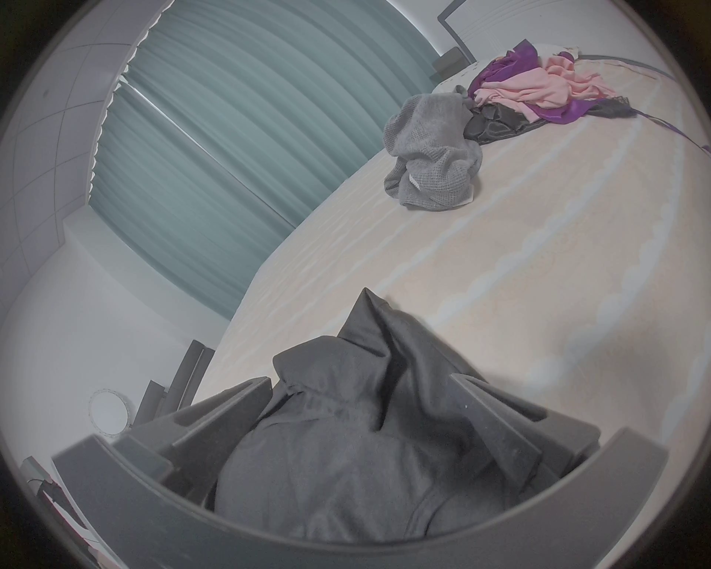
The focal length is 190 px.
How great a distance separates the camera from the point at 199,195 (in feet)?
4.117

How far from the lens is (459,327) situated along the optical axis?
0.413ft

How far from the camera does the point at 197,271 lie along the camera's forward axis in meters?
1.740

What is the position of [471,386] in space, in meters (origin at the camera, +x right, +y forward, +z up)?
(0.054, 0.074, -0.047)

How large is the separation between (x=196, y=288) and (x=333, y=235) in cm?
230.3

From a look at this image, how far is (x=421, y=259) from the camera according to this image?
0.641ft

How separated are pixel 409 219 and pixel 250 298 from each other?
0.850 metres

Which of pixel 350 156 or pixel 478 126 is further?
pixel 350 156

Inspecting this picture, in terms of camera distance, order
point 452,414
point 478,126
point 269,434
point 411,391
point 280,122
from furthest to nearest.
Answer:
point 280,122 > point 478,126 > point 269,434 > point 411,391 > point 452,414

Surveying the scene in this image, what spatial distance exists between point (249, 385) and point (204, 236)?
6.683 feet

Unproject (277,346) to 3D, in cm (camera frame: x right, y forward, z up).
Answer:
(-13.5, 31.2, -10.8)

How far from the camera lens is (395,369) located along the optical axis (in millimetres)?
136

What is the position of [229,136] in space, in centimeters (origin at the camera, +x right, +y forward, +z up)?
(-91.1, 101.0, 107.5)

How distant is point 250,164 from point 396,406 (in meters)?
1.639

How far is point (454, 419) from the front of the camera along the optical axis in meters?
0.090

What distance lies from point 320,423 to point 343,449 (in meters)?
0.037

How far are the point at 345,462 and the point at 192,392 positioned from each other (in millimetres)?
2346

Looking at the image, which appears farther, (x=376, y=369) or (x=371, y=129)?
(x=371, y=129)

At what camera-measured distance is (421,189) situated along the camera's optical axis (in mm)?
223

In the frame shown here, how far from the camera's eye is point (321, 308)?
28.3cm

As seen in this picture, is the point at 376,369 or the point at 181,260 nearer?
the point at 376,369

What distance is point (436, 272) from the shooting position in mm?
172

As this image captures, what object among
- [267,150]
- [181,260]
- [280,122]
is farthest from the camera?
[181,260]
